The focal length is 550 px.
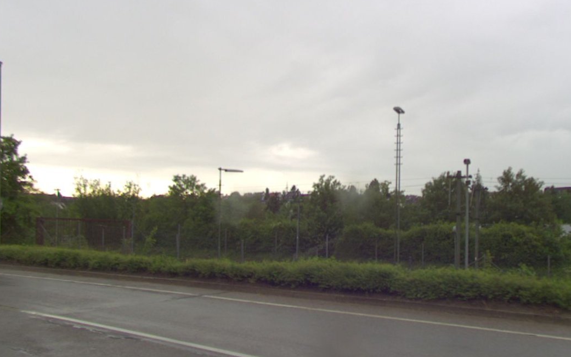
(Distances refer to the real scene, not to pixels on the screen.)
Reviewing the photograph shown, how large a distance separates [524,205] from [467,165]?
37.9m

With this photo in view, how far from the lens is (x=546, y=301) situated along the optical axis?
842 cm

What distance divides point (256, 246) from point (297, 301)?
194ft

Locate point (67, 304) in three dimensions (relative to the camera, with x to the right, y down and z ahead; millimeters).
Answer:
(-4198, 2364, 10697)

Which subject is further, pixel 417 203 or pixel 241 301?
pixel 417 203

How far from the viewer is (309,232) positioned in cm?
6663

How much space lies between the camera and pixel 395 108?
39.0 meters

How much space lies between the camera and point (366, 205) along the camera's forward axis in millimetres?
67713

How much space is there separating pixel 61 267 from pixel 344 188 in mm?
57514

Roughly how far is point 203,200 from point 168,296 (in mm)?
64467

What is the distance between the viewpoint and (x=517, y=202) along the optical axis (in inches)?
2351

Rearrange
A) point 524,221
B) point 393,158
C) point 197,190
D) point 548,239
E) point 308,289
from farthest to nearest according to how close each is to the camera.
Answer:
point 197,190
point 524,221
point 548,239
point 393,158
point 308,289

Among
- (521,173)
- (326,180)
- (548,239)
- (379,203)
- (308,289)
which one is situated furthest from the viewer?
(326,180)

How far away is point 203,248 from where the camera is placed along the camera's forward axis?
74.3m

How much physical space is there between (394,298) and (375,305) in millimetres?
472

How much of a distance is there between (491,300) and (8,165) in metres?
31.4

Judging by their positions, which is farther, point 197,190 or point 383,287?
point 197,190

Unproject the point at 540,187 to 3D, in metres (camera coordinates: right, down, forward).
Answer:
(28.11, 0.89, 58.73)

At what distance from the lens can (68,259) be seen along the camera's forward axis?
1802cm

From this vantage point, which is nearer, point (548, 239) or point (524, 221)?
point (548, 239)

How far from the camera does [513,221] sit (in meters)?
58.3

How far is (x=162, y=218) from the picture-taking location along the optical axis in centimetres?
7931

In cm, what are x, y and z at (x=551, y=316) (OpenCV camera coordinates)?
(401, 202, 789)
